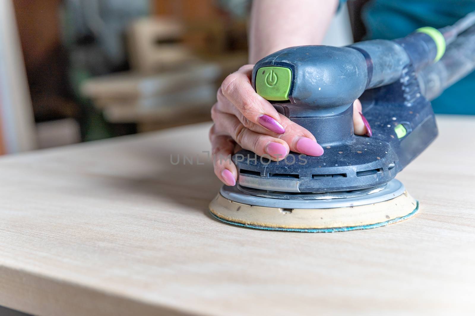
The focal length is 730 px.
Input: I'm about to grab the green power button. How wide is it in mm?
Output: 27
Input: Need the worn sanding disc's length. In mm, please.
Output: 150
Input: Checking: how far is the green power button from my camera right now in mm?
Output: 539
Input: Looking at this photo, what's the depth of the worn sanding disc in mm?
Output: 538
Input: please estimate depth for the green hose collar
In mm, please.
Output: 685
